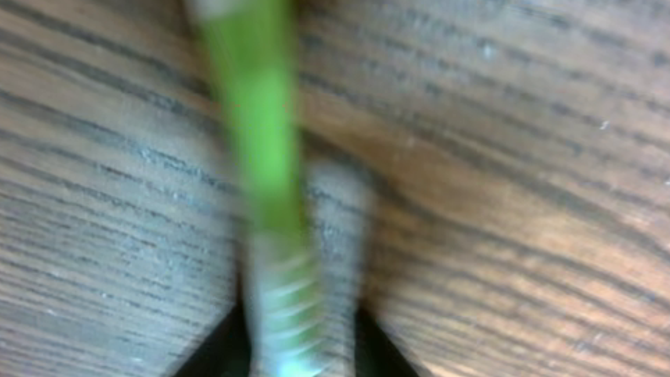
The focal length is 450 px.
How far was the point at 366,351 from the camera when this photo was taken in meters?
0.077

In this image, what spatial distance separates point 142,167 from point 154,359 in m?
0.055

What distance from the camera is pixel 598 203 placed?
8.2 centimetres

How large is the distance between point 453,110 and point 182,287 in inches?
2.47

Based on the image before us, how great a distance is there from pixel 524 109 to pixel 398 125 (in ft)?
0.063

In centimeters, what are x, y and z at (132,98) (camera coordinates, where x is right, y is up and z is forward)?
(-3.1, 1.4, 6.6)

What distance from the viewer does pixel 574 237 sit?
87 mm

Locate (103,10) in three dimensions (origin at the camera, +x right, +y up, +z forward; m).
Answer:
(-0.032, 0.025, 0.059)

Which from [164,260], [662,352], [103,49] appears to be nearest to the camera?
[103,49]

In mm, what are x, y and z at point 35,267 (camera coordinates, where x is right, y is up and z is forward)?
(-61, -16, 87)

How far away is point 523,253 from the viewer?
0.089 metres

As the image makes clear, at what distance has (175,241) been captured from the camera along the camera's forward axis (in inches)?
3.31

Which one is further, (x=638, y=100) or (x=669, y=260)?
(x=669, y=260)

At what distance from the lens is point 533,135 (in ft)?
0.241

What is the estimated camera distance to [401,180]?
78mm

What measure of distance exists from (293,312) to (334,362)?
0.081ft

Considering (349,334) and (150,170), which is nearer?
(150,170)

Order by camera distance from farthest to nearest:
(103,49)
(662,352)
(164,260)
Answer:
(662,352) > (164,260) > (103,49)

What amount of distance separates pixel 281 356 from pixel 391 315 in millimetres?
25

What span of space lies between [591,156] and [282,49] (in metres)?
0.053

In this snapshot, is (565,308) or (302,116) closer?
(302,116)

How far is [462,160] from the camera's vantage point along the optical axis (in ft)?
0.249

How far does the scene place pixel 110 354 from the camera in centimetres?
10.4
